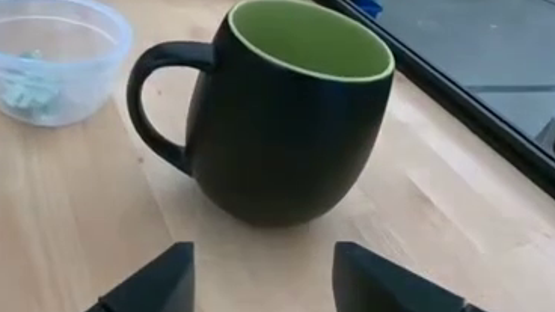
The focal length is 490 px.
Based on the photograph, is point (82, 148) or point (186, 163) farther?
point (82, 148)

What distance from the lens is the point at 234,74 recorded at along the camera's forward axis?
0.728ft

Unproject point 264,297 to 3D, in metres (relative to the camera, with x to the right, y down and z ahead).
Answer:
(-0.007, 0.070, 0.240)

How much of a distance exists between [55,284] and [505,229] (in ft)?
0.94

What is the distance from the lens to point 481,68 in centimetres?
296.5

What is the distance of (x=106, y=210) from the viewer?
10.04 inches

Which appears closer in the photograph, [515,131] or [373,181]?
[373,181]

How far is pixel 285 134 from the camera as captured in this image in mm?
224

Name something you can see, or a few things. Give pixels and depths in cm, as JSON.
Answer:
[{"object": "dark green mug", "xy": [296, 107], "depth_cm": 21.8}]

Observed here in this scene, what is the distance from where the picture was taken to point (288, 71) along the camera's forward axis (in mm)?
211

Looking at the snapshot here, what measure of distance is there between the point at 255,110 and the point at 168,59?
0.05 metres

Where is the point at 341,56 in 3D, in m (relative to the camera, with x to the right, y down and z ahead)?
(0.033, -0.053, 0.271)

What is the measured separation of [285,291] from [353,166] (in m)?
0.07

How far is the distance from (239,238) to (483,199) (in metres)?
0.20

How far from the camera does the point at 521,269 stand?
317mm

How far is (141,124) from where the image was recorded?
0.25m

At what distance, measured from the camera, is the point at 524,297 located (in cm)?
29.7
